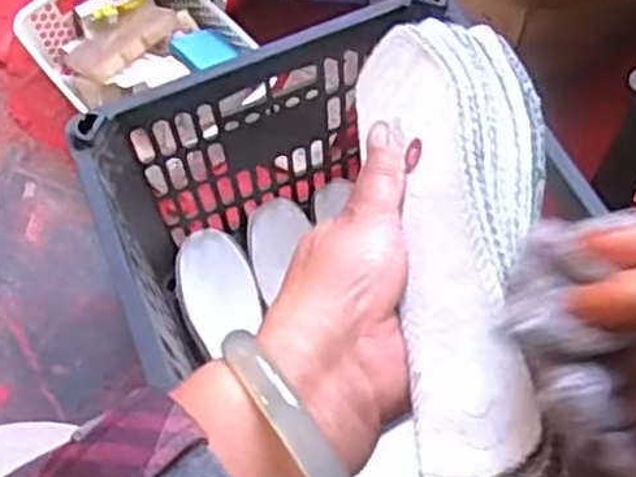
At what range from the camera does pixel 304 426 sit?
29.6cm

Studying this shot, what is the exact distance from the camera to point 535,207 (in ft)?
1.073

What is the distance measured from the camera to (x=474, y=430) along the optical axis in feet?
0.916

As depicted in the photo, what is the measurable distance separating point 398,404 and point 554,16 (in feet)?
1.953

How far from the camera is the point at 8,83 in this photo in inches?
41.21

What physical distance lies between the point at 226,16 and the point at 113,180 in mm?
349

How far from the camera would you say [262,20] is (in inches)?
38.90

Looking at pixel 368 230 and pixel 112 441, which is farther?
pixel 368 230

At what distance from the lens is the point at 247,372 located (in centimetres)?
30.3

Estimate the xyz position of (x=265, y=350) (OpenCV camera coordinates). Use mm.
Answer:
(-19, 40, 307)

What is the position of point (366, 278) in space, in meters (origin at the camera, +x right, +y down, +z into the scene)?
(0.018, 0.015, 0.318)

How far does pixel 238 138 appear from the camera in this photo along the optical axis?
0.766 metres

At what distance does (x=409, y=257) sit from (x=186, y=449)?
118mm

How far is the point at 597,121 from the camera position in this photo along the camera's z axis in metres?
0.943

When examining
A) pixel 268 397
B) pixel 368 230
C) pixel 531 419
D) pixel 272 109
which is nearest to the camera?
pixel 531 419

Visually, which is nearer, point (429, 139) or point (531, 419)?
point (531, 419)

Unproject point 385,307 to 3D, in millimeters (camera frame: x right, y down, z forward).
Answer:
(26, 26, 323)

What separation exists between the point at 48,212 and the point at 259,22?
33.3 cm

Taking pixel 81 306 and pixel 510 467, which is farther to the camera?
pixel 81 306

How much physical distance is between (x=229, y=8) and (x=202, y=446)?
2.561ft

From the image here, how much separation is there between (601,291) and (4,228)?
83.2cm

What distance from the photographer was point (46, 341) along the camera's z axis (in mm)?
877

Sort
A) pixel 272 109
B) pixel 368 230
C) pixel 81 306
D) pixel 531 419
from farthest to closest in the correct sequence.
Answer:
pixel 81 306 > pixel 272 109 > pixel 368 230 > pixel 531 419
